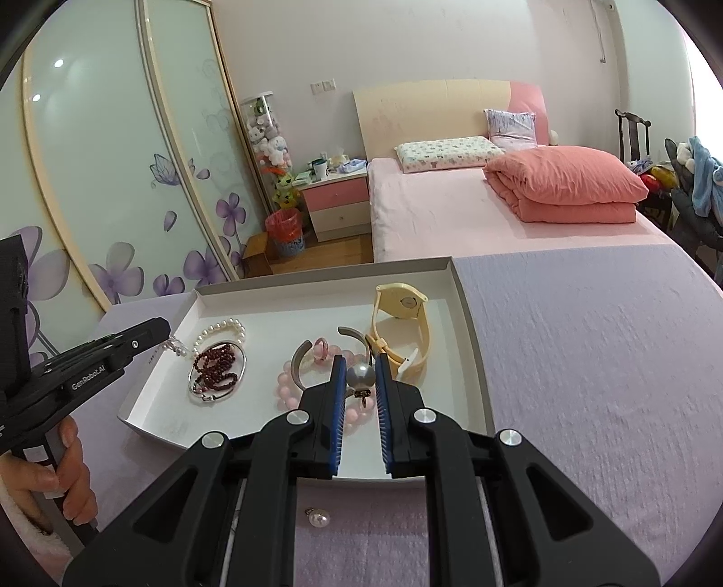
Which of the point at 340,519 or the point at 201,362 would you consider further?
the point at 201,362

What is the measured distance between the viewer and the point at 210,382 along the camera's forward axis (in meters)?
0.233

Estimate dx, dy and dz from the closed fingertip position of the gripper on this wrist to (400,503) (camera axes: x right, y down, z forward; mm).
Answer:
(24, 96, 8)

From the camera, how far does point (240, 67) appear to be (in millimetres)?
1429

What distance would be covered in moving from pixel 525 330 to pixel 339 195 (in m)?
1.730

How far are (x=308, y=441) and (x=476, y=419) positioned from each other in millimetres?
143

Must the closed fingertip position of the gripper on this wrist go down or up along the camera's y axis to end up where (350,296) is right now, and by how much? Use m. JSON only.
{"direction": "up", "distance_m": 0.033}

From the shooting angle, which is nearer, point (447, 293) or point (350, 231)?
point (447, 293)

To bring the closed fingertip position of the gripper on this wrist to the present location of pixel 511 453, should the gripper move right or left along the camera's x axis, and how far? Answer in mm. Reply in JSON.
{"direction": "right", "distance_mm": 37}

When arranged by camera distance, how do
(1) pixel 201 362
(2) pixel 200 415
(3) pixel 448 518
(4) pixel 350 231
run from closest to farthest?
(3) pixel 448 518, (2) pixel 200 415, (1) pixel 201 362, (4) pixel 350 231

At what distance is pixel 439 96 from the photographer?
5.078 feet

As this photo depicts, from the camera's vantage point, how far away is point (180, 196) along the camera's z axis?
115.9cm

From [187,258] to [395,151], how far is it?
1.530 metres

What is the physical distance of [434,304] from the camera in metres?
0.269

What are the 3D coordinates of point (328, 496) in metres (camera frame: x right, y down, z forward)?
(-0.022, 0.135, 0.148)

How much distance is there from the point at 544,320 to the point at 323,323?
21.9 cm

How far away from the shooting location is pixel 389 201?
1261 mm

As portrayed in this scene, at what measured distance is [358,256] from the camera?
176.4 centimetres

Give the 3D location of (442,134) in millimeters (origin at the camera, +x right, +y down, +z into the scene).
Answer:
(584, -1140, 1710)

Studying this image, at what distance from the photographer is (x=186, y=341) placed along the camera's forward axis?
0.296m

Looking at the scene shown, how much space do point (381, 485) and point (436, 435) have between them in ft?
0.332

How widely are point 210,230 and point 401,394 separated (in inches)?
62.72

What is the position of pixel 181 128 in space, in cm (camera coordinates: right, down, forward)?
(-98.2, -90.1, 109.1)

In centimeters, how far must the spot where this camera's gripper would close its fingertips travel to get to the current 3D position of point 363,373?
0.5

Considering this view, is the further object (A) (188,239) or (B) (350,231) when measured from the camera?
(B) (350,231)

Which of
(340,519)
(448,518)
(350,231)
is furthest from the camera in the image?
(350,231)

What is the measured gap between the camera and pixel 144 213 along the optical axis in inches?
36.06
